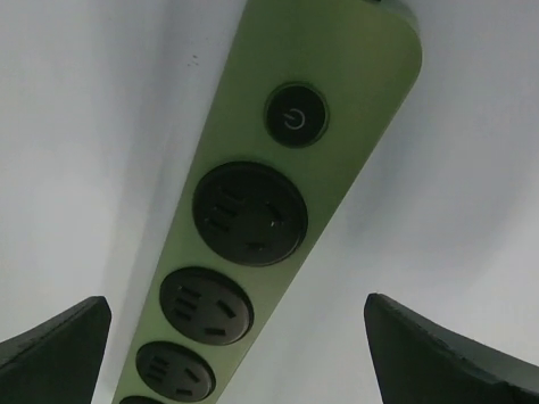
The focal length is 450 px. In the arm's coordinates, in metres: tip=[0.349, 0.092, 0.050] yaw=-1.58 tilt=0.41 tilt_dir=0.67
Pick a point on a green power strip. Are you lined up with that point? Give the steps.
Green power strip: at (323, 65)
Going straight down, the gripper lands at: (243, 277)
Offset right in the image ≈ 0.022 m
Offset up in the image ≈ 0.072 m
Image right, in the arm's axes = (cos(yaw), sin(yaw)) = (cos(-1.58), sin(-1.58)) = (-0.009, -1.000)
Image up, in the arm's axes = (-sin(yaw), cos(yaw)) = (1.000, -0.009)
Move = offset right × image right + offset up × image up = 0.022 × (-0.009, -1.000) + 0.072 × (1.000, -0.009) = (0.072, -0.023) m
Goal = tip + move = (0.349, 0.092) + (0.072, -0.023) = (0.421, 0.069) m
Distance to move = √(0.072² + (-0.023)²) = 0.076 m
Lined up (within 0.02 m)? 0.076 ≥ 0.02, so no
